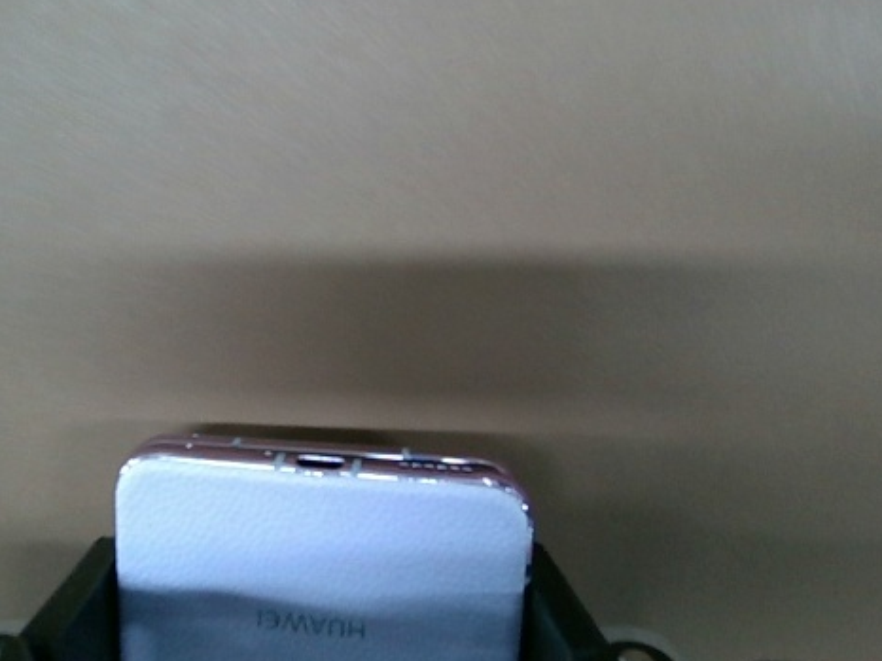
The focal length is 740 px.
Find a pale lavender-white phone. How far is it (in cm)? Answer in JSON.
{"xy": [309, 586], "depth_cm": 12.8}
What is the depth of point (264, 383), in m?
0.15
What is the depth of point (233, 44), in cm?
14.3
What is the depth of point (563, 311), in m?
0.15
